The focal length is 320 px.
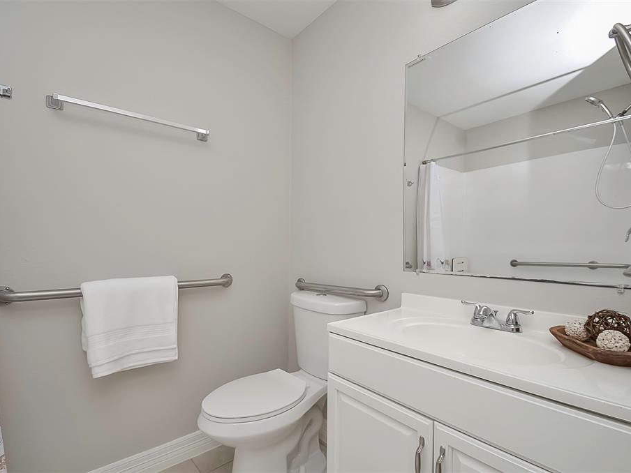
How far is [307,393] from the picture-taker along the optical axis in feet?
4.54

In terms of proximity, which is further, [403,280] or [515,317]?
[403,280]

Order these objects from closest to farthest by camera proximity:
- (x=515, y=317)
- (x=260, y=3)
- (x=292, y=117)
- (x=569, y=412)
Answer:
(x=569, y=412) → (x=515, y=317) → (x=260, y=3) → (x=292, y=117)

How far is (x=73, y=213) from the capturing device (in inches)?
51.6

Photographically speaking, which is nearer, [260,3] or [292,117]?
[260,3]

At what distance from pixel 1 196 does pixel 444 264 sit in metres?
1.70

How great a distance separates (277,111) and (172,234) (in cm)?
99

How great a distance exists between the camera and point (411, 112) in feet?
4.54

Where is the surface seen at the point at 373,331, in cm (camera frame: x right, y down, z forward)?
(18, 30, 102)

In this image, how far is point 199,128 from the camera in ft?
5.43

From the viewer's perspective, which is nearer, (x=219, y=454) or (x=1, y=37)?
(x=1, y=37)

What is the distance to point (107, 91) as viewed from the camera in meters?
1.39

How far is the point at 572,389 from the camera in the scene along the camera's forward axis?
626 mm

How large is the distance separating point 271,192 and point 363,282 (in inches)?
31.3

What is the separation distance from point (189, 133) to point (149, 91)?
0.25 meters

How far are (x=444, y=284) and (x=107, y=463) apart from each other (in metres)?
1.63

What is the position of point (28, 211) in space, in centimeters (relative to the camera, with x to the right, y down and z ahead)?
(-111, -10, 122)

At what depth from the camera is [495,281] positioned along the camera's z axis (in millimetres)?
1135

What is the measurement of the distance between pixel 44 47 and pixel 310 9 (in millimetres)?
1281

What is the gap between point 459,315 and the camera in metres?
1.19

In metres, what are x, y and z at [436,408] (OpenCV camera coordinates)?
(0.30, 0.43, 0.81)

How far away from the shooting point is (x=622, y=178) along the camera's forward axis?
90 centimetres

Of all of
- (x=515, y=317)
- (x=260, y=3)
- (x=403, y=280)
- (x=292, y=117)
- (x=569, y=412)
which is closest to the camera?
(x=569, y=412)
